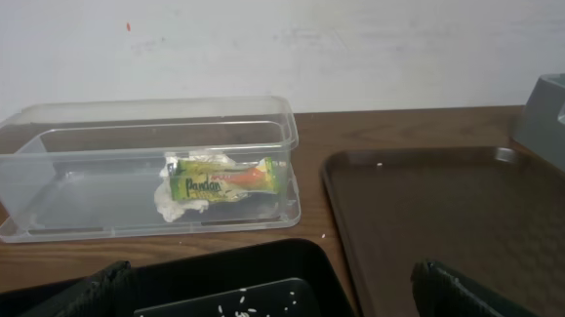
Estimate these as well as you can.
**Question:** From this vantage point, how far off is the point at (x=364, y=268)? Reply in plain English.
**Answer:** In this image, the depth of the point at (x=364, y=268) is roughly 30.0 cm.

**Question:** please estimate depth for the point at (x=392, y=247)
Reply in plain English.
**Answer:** Looking through the camera, the point at (x=392, y=247) is about 32.3 cm away.

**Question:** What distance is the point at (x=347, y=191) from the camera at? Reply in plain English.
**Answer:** The z-distance from the camera to the point at (x=347, y=191) is 40.4 cm.

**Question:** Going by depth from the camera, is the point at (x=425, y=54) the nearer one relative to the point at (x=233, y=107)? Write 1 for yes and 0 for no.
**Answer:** 0

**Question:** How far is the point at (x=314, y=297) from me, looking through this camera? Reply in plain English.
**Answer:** Relative to the camera, the point at (x=314, y=297) sits at a depth of 27.3 cm.

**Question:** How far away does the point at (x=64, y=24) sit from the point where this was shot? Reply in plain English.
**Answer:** As far as I can tell, the point at (x=64, y=24) is 51.2 cm from the camera.

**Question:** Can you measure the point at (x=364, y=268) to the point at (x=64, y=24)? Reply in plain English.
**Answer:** Taking depth into account, the point at (x=364, y=268) and the point at (x=64, y=24) are 58.4 cm apart.

